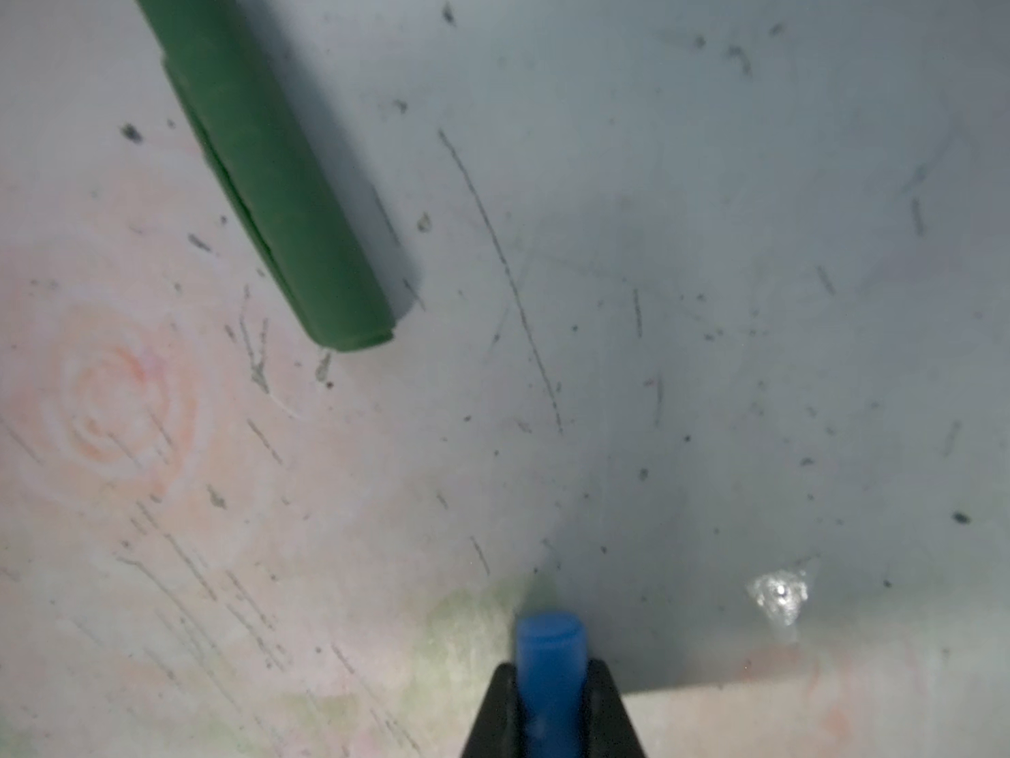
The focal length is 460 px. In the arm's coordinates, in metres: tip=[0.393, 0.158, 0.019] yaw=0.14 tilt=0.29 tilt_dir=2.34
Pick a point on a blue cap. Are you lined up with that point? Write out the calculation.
Blue cap: at (548, 636)
Where the gripper would land: (540, 686)
Gap right in the image ≈ 0.002 m
Gap up in the image ≈ 0.016 m
Image right, in the arm's axes = (cos(yaw), sin(yaw)) = (cos(0.14), sin(0.14)) = (0.990, 0.140)
Image up, in the arm's axes = (-sin(yaw), cos(yaw)) = (-0.140, 0.990)
Move = gap right * image right + gap up * image up = 0.002 * (0.990, 0.140) + 0.016 * (-0.140, 0.990) = (0.000, 0.016) m
Goal = tip + move = (0.393, 0.158) + (0.000, 0.016) = (0.393, 0.174) m
Distance to move = sqrt(0.000^2 + 0.016^2) = 0.016 m
Lined up (within 0.02 m)? 0.016 < 0.02, so yes
